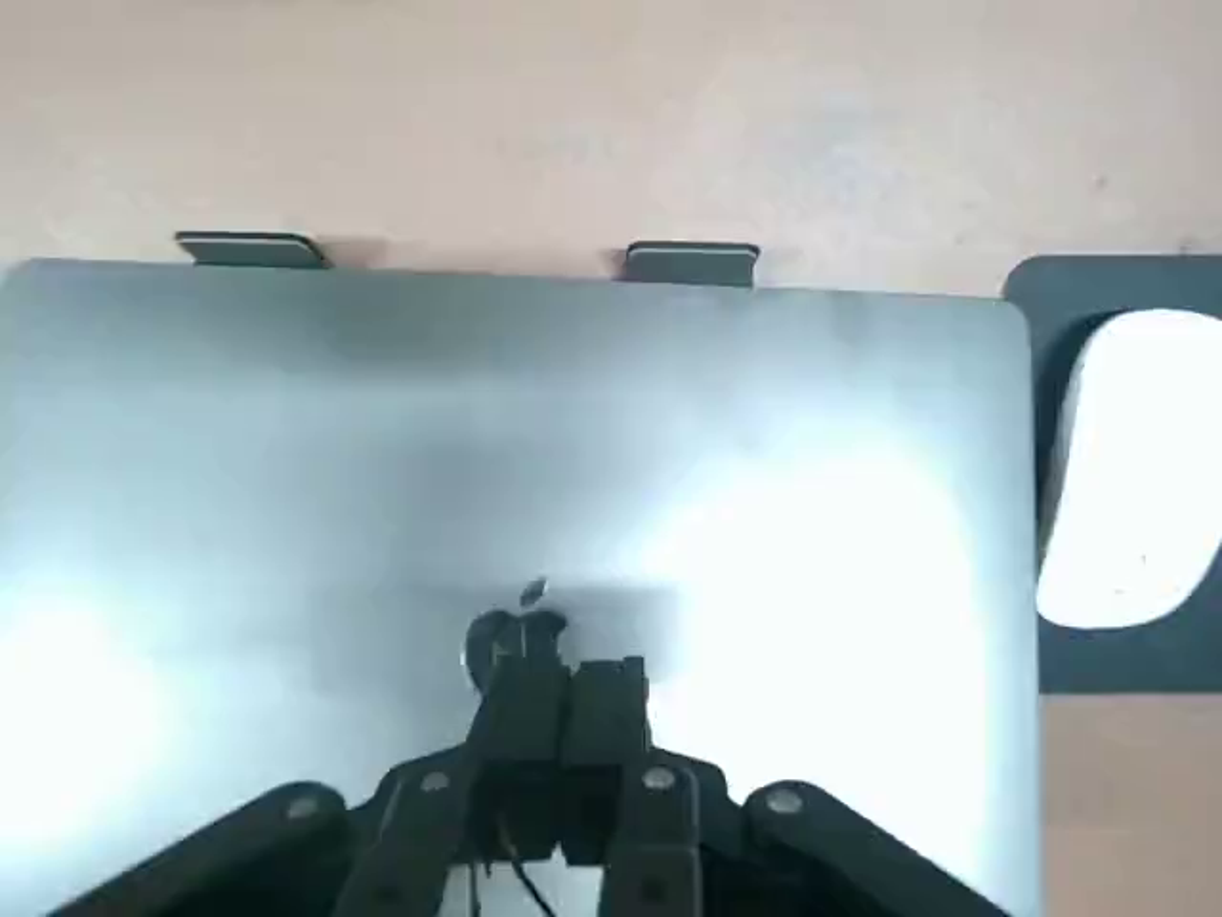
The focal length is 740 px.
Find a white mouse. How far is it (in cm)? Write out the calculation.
Pixel: (1135, 469)
Edges: (1124, 625), (1149, 313)
Size in pixels = √((1149 - 1124)² + (625 - 313)²) = 313 px
Real size ≈ 11.0 cm
Distance = focal length × real size / size in pixels = 740 × 11.0 / 313 = 26.0 cm
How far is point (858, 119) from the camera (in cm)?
23.3
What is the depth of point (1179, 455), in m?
0.236
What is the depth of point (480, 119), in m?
0.233
